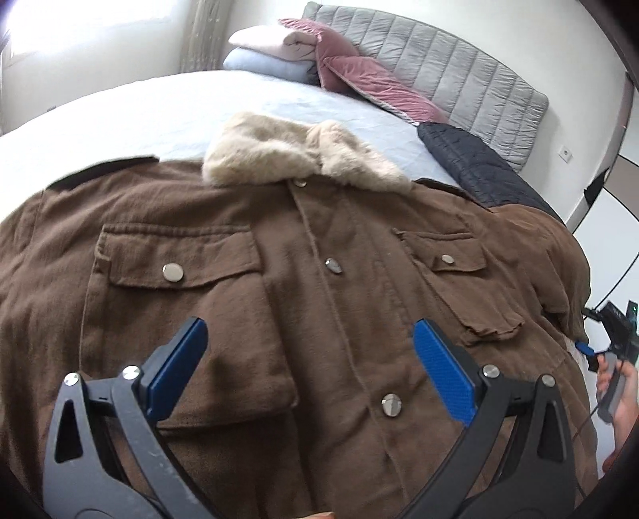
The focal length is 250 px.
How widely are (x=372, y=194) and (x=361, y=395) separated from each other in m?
0.23

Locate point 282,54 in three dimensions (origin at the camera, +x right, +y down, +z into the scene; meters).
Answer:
(-0.146, -0.978, 0.920)

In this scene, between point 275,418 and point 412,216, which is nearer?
point 275,418

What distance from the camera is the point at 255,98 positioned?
2.012 feet

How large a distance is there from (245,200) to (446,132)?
24.65 inches

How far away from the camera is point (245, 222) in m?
0.20

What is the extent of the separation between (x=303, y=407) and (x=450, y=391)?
0.07m

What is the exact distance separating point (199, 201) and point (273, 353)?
0.477 feet

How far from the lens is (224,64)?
3.776 feet

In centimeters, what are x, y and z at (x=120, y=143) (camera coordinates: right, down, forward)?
(-31.8, -18.1, 28.5)

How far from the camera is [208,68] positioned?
5.189 feet

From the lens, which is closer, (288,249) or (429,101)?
(288,249)

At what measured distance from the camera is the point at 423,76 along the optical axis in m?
1.06

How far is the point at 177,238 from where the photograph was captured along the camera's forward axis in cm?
16.8

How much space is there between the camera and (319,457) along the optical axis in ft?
0.30

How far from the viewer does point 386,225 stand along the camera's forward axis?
0.26 metres

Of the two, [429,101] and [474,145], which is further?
[429,101]

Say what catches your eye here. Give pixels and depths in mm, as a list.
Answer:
- brown coat (311,303): 157 mm
- beige fur collar (295,153): 251 mm
